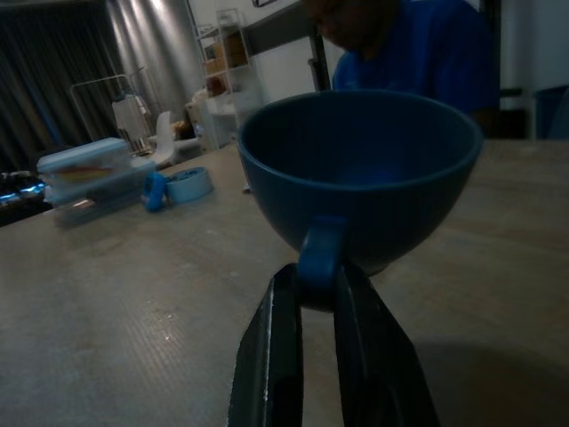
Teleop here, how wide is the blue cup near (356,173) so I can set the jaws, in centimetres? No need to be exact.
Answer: 9 centimetres
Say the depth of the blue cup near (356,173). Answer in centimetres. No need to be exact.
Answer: 20 centimetres
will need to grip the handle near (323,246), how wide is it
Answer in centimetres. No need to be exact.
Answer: 1 centimetre
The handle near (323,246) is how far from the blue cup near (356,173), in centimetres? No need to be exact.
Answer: 10 centimetres
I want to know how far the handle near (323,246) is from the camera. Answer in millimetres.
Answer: 104 millimetres
